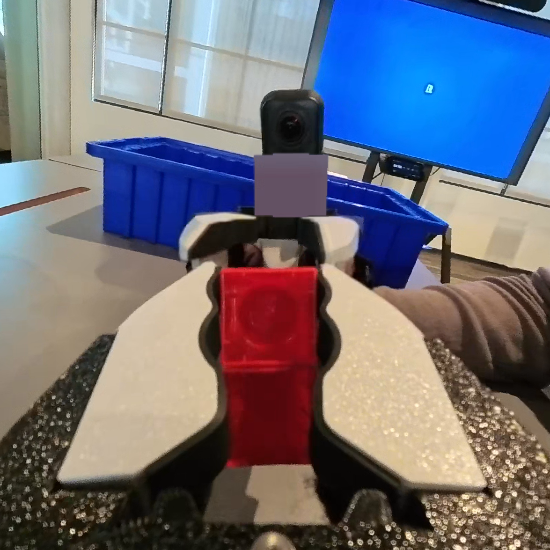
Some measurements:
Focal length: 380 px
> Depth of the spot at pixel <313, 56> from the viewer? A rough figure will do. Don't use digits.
Two hundred fifty-seven centimetres
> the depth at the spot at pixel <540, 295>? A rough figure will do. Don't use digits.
Thirty-three centimetres
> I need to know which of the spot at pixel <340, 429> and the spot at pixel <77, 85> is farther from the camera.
The spot at pixel <77, 85>
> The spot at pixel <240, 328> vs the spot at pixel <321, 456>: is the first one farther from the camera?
Yes
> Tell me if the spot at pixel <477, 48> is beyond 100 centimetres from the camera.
Yes
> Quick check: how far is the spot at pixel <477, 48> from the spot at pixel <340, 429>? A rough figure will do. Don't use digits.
Three hundred sixteen centimetres
